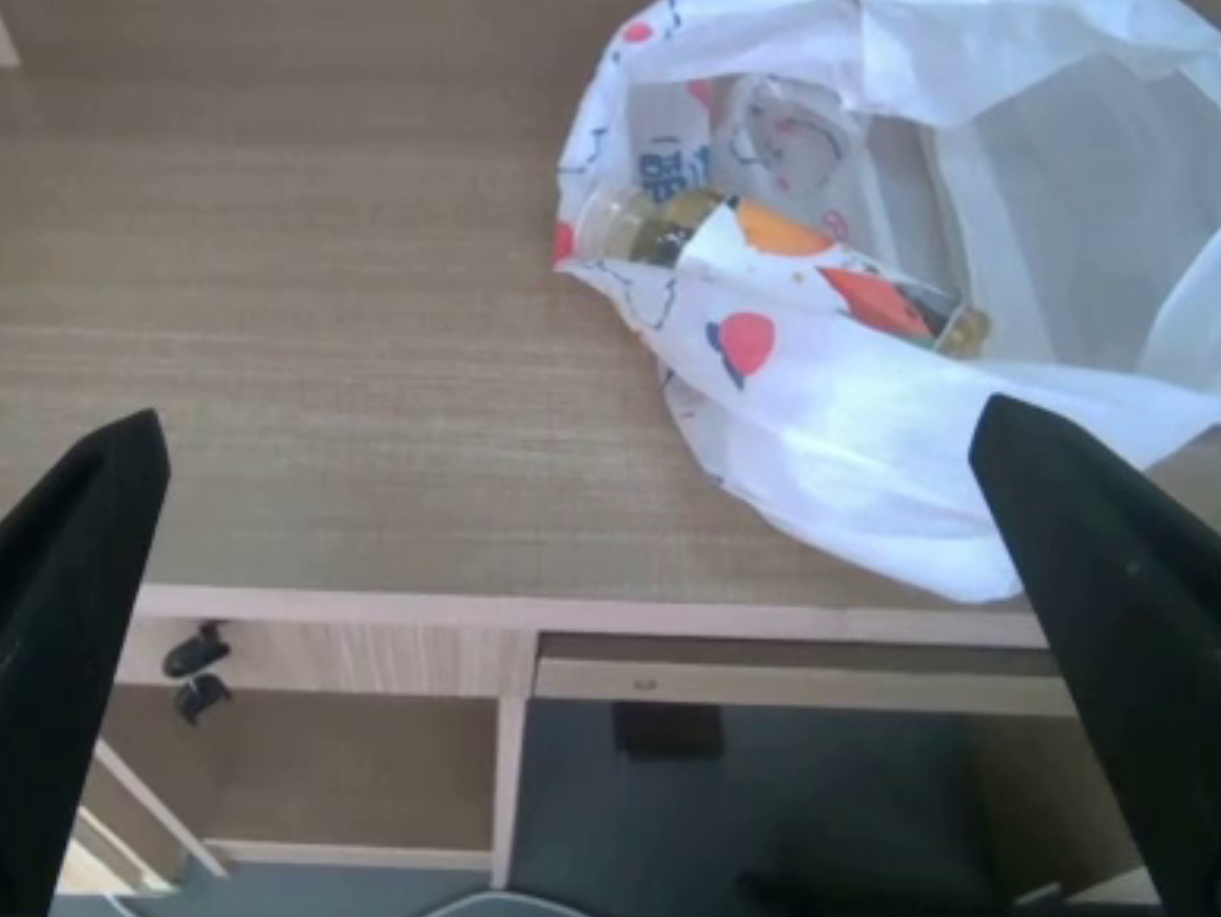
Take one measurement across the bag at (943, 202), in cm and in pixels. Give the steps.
True size ≈ 25.9 cm
Edge pixels: (680, 428), (1178, 2)
Size in pixels = √((1178 − 680)² + (428 − 2)²) = 655 px
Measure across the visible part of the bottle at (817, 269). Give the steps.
True size ≈ 17.4 cm
Edge pixels: (587, 207), (985, 314)
Size in pixels = √((985 − 587)² + (314 − 207)²) = 412 px
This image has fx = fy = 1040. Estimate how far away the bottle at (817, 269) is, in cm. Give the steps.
Distance = focal length × true size / size in pixels = 1040 × 17.4 / 412 = 43.9 cm
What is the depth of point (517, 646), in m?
0.493
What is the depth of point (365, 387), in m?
0.468
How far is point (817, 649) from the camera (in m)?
0.485
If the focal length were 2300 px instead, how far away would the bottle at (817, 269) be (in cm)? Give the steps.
Distance = focal length × true size / size in pixels = 2300 × 17.4 / 412 = 97.1 cm
